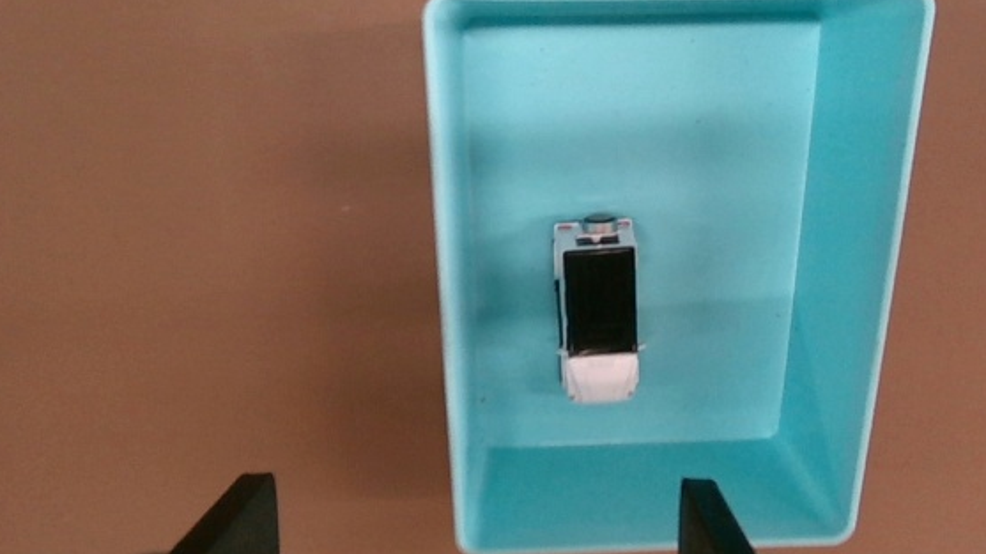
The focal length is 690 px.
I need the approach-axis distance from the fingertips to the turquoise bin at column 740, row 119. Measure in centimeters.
28.1 cm

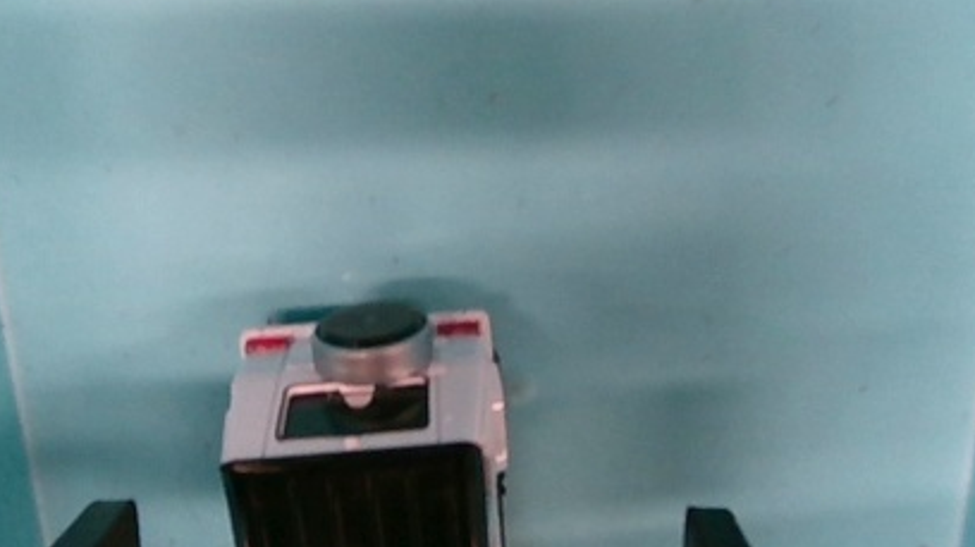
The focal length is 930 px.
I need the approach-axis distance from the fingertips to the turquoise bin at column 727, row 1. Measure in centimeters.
2.9 cm

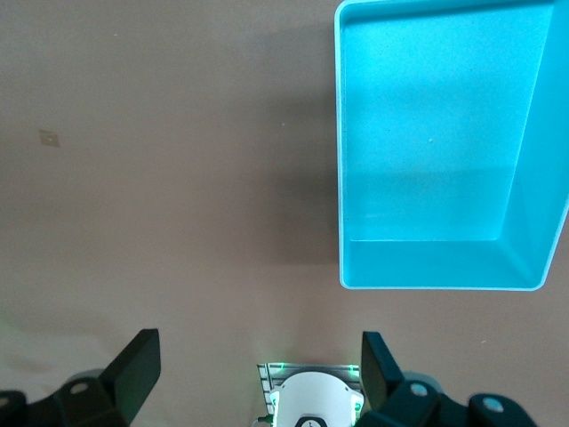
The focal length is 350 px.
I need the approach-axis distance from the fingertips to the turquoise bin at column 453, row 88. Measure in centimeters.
26.6 cm

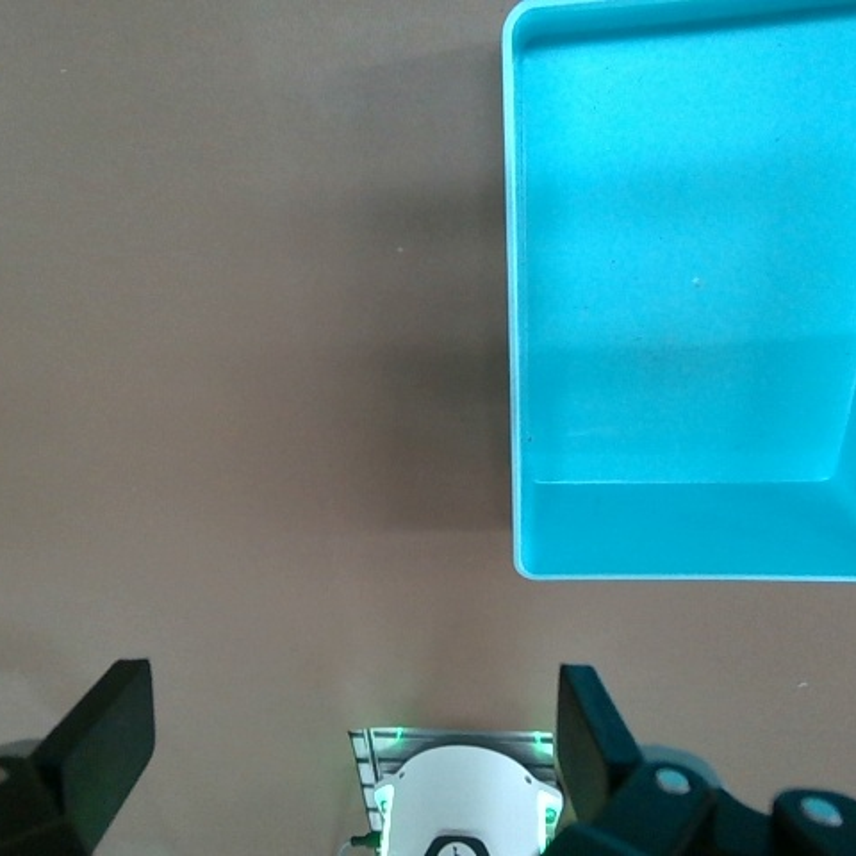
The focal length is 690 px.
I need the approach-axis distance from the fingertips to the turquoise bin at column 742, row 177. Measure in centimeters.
26.6 cm

